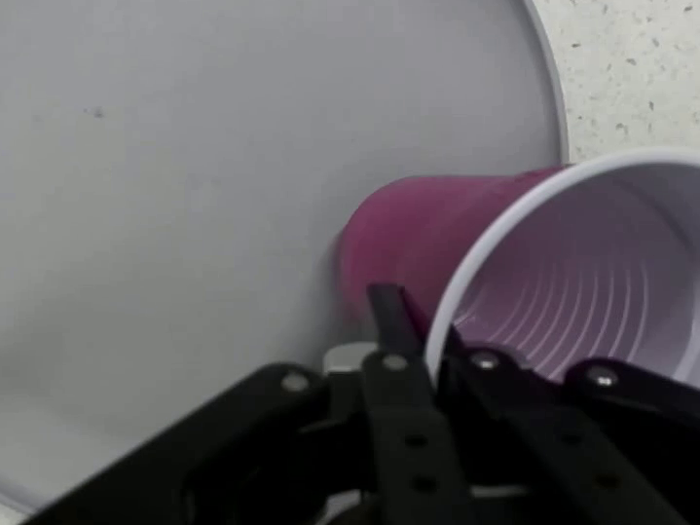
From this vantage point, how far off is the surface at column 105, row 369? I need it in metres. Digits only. 0.252
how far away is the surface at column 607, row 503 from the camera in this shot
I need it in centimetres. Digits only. 9.0
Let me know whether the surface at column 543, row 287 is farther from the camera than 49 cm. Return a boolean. false
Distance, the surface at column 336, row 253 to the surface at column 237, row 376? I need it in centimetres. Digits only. 5.8
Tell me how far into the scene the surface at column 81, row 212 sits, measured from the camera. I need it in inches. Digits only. 9.6
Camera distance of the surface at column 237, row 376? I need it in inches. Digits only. 10.3
